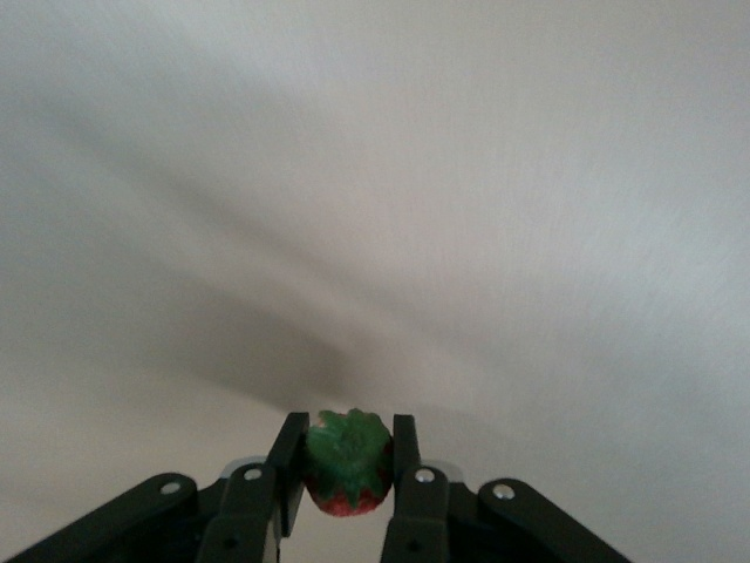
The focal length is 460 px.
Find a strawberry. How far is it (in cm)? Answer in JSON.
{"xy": [349, 446], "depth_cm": 13.3}
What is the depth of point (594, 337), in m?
0.189
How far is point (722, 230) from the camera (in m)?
0.178
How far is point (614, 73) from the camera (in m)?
0.165
